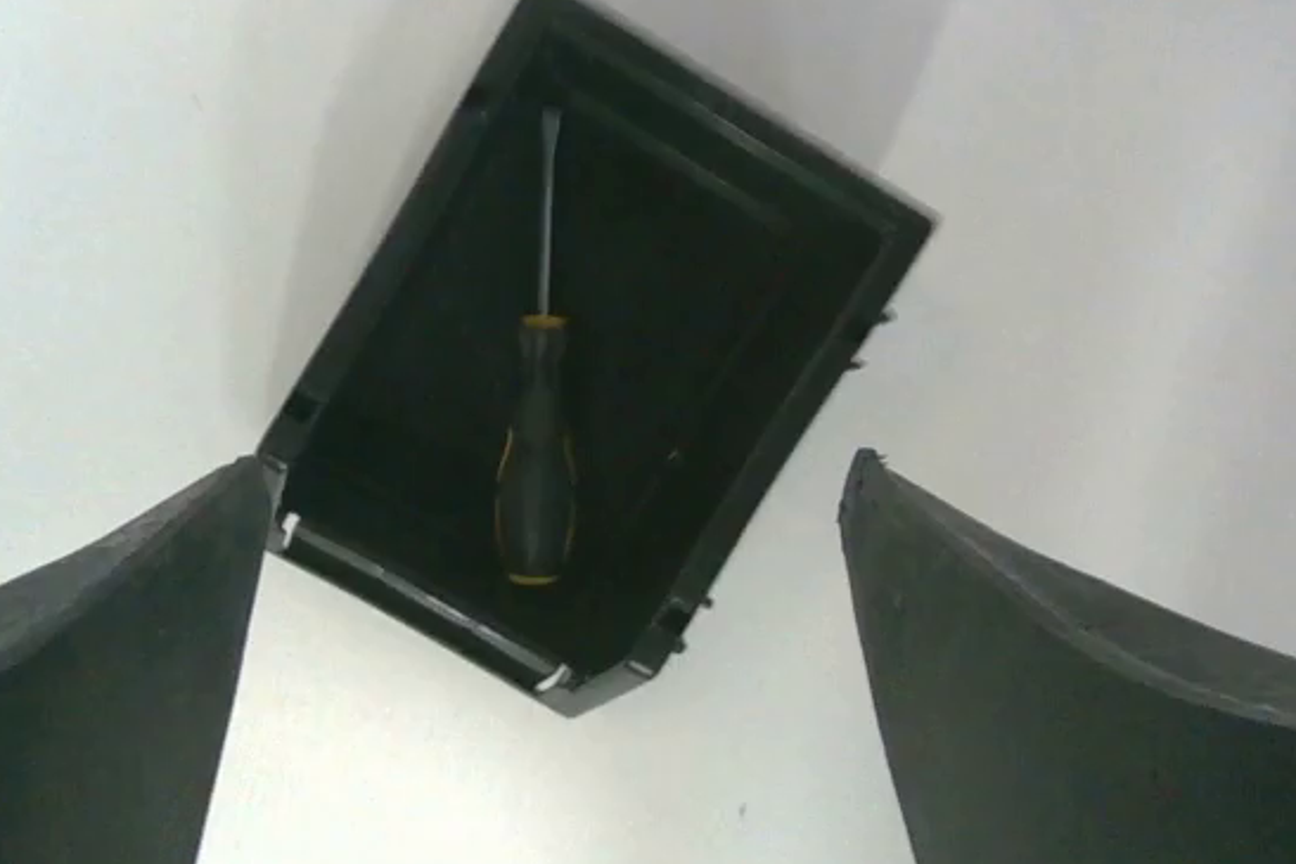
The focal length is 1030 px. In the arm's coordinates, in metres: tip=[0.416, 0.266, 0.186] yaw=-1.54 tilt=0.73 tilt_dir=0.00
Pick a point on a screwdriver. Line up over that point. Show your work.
Screwdriver: pixel (536, 368)
Spot straight below the gripper: (545, 340)
Offset right in the image: about -0.002 m
Offset up in the image: about -0.008 m
Image right, in the arm's axes = (cos(yaw), sin(yaw)) = (cos(-1.54), sin(-1.54)) = (0.031, -1.000)
Image up, in the arm's axes = (-sin(yaw), cos(yaw)) = (1.000, 0.031)
Move = offset right * image right + offset up * image up = -0.002 * (0.031, -1.000) + (-0.008) * (1.000, 0.031) = (-0.008, 0.002) m
Target = tip + move = (0.416, 0.266) + (-0.008, 0.002) = (0.408, 0.268) m
Distance to move = sqrt((-0.008)^2 + 0.002^2) = 0.008 m
Lined up before moving (within 0.02 m)? 0.008 < 0.02, so yes
